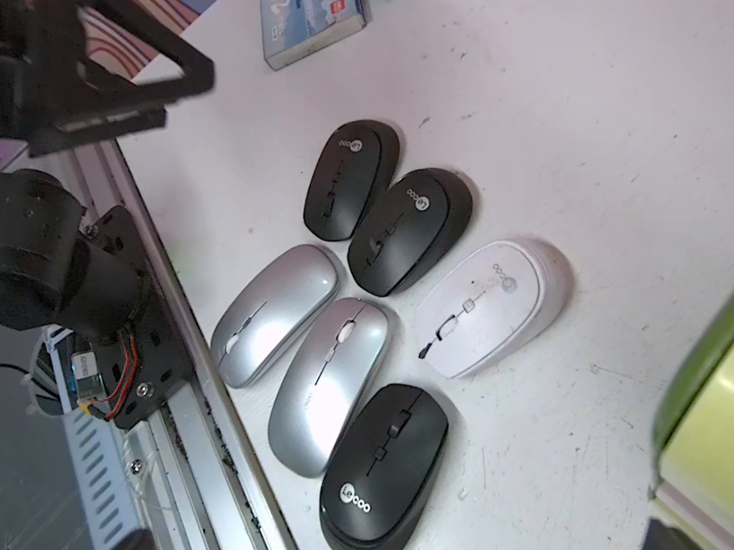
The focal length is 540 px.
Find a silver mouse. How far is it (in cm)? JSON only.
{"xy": [334, 363], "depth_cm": 35.8}
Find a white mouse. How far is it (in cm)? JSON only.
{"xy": [491, 305], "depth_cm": 32.6}
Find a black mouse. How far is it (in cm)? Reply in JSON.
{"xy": [378, 480], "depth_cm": 31.0}
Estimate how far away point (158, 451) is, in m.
0.398
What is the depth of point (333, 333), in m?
0.368
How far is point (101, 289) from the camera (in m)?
0.419
